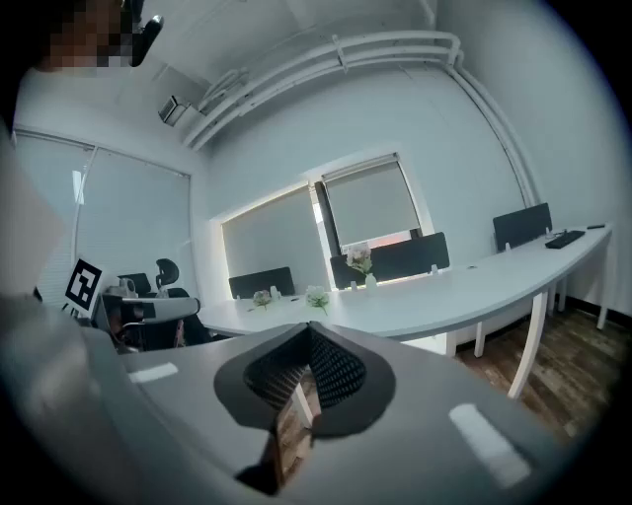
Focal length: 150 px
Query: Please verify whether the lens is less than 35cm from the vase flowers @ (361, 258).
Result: no
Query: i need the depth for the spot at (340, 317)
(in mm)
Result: 608mm
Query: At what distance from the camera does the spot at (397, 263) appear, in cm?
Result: 88.9cm
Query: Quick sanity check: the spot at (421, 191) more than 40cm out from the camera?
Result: yes
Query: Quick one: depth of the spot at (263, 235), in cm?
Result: 148.8cm
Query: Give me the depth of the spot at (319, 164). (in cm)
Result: 112.6cm
